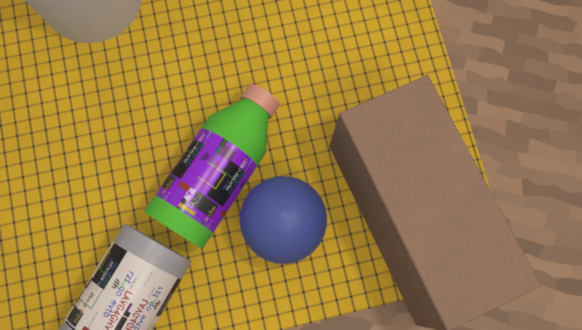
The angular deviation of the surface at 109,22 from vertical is 3 degrees.
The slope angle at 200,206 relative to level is 27 degrees.
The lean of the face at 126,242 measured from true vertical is 61 degrees.
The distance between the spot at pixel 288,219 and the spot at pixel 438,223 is 103 mm.
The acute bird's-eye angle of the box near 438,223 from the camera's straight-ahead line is 28 degrees.
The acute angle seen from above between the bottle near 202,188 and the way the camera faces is 29 degrees.
